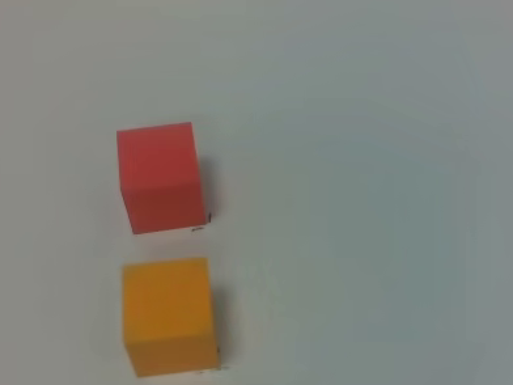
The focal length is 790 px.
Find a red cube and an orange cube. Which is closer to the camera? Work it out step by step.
Red cube: at (157, 157), depth ≈ 40.3 cm
Orange cube: at (169, 316), depth ≈ 35.4 cm
Comparison: 35.4 < 40.3
Closer to the camera: orange cube
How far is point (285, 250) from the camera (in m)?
0.419
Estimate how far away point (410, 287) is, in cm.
40.4
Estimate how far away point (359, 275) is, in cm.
40.9
